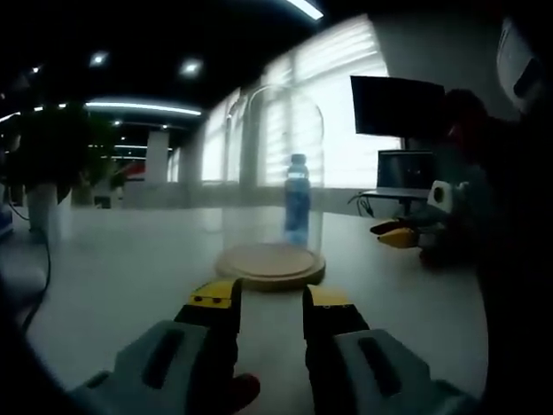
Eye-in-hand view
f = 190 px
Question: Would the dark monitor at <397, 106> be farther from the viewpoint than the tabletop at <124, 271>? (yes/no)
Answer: yes

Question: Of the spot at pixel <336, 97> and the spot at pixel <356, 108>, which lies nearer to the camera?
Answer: the spot at pixel <356, 108>

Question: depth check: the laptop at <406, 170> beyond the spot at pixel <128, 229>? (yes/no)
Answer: yes

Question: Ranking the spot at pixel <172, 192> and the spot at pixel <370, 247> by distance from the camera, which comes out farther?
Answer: the spot at pixel <172, 192>

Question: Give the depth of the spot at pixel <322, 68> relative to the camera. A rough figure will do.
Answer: 162 centimetres

